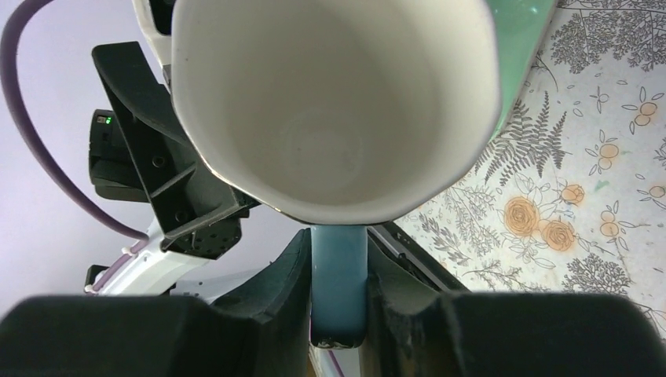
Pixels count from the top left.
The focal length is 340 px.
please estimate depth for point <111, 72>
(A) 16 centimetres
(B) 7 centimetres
A
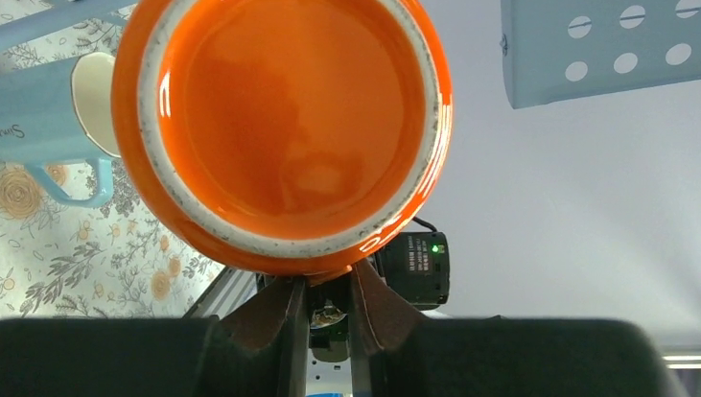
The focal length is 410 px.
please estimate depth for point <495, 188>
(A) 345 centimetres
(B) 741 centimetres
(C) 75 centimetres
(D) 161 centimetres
C
